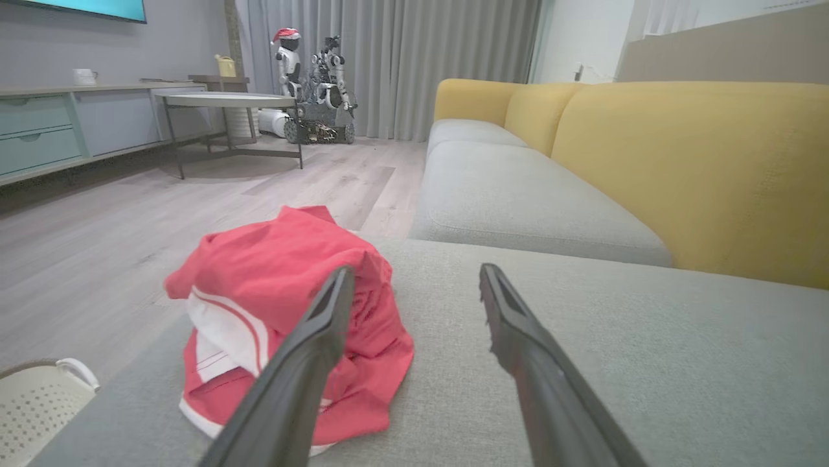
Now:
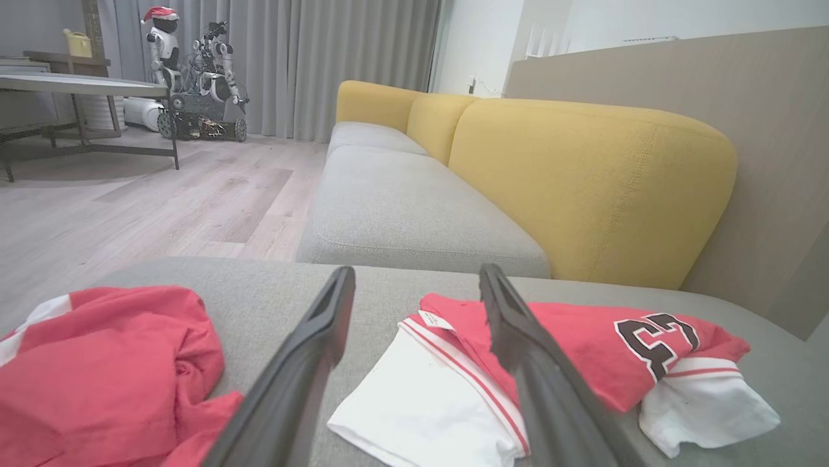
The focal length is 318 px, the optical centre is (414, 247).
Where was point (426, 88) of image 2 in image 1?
[525, 80]
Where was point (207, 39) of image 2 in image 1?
[323, 53]
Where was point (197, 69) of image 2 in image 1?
[315, 81]
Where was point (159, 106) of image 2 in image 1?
[285, 115]
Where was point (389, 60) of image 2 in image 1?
[487, 56]
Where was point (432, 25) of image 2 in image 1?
[533, 14]
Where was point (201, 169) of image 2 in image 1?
[319, 168]
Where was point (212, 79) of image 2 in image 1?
[327, 89]
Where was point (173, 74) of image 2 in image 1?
[296, 86]
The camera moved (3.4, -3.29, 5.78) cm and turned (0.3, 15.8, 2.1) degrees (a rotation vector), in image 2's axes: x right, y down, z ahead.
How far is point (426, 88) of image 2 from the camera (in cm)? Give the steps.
Same point in image 1: (525, 80)
Lens distortion: small
With the camera's turn undone = (525, 80) rotated by (-0.3, -15.8, -2.1) degrees = (427, 89)
Disparity in x = 427 - 426 = 1 px, too small to triangulate
Estimated depth ≈ 346.5 cm
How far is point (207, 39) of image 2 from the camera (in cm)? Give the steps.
Same point in image 1: (323, 53)
Lens distortion: too large to triangulate
Estimated depth ≈ 261.4 cm
